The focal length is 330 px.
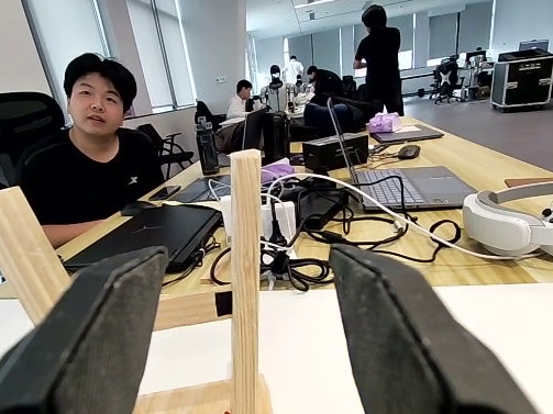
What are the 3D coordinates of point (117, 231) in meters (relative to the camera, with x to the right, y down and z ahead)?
(-0.381, 0.057, 0.765)

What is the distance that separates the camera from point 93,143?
1024mm

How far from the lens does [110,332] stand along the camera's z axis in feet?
0.206

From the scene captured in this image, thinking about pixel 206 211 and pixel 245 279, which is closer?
pixel 245 279

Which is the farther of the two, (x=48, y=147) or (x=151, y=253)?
(x=48, y=147)

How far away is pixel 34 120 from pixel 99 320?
1.465 m

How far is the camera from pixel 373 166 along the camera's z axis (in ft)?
3.876

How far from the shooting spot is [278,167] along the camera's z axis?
3.449ft

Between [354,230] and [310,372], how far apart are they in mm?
387

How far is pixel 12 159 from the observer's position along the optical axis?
3.619ft

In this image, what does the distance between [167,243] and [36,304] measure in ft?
1.496

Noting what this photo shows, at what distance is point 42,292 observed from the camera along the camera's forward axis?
0.686 ft

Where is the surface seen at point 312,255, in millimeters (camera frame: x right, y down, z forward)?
(64, 86, 592)

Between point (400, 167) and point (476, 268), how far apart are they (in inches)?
26.02

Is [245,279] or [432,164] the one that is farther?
[432,164]

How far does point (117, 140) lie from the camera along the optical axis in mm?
1100

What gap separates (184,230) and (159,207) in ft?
0.802

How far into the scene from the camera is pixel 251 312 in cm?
22.8

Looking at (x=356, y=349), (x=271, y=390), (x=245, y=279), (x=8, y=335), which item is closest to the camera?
(x=356, y=349)

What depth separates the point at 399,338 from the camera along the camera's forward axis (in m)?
0.062

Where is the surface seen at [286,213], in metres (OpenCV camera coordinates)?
(0.017, 0.012, 0.588)

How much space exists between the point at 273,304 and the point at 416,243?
0.297 m

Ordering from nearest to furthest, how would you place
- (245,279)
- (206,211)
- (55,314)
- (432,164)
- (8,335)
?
(55,314)
(245,279)
(8,335)
(206,211)
(432,164)
